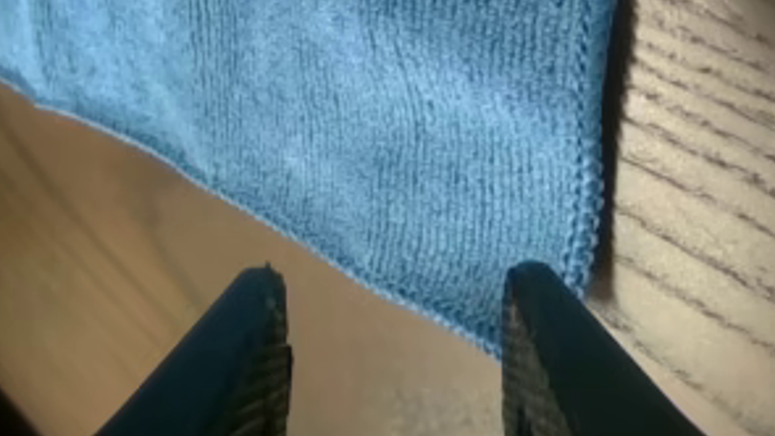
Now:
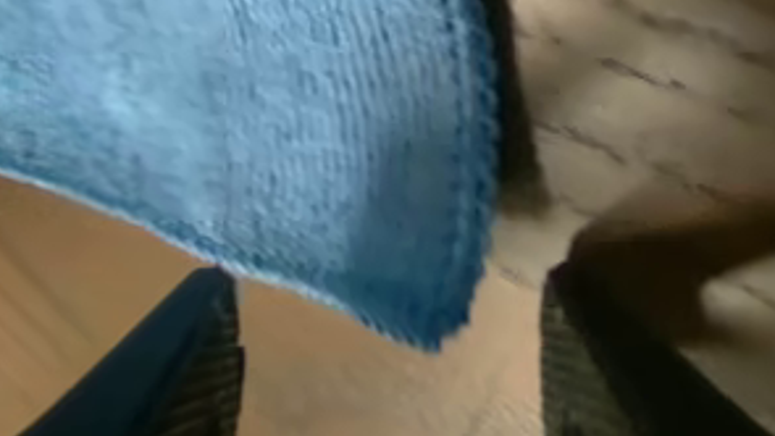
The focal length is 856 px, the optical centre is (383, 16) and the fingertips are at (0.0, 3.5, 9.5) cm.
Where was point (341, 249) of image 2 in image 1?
[470, 297]
